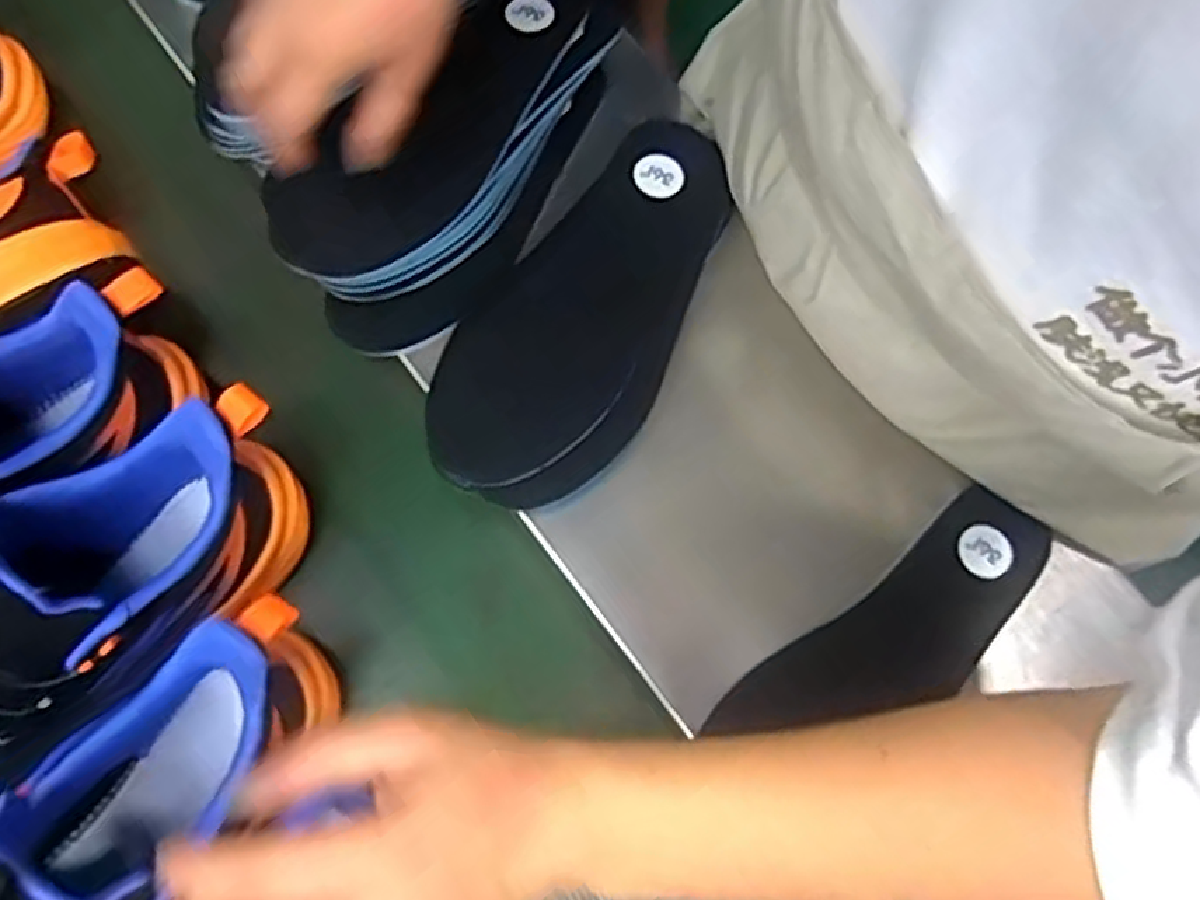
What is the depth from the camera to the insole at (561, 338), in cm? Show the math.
Opposite edges: (722, 156), (442, 472)
Physical size across the line of sight ~ 22.2 cm
Size in pixels = sqrt((722 - 442)**2 + (472 - 156)**2) = 422 px
Focal length ~ 910 px
Depth = focal length * physical size / size in pixels = 910 * 22.2 / 422 = 47.9 cm
